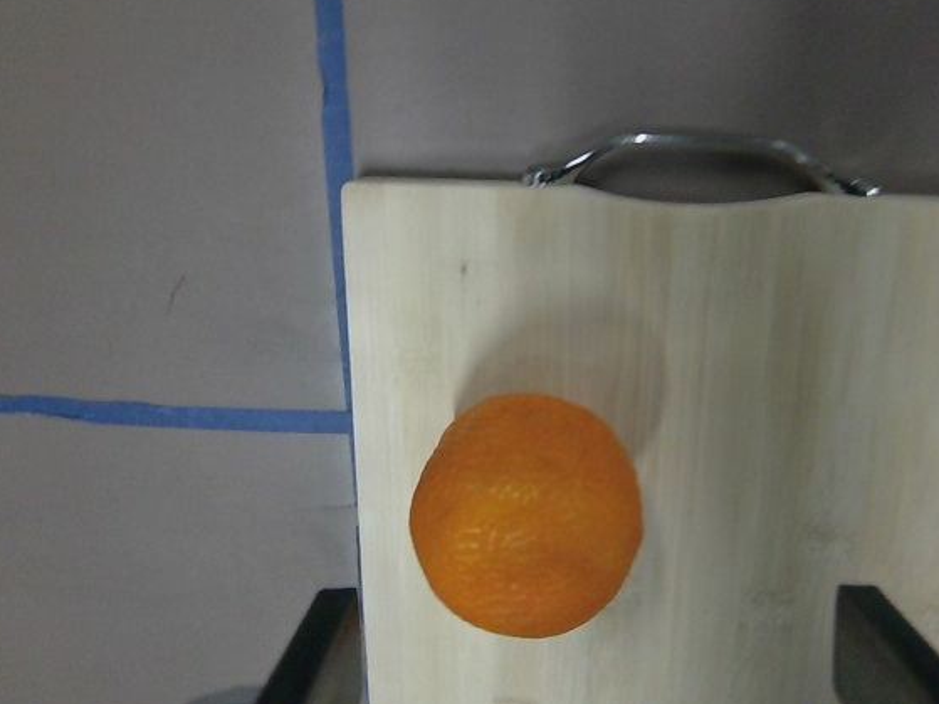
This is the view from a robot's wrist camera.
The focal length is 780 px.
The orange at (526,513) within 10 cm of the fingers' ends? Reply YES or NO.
YES
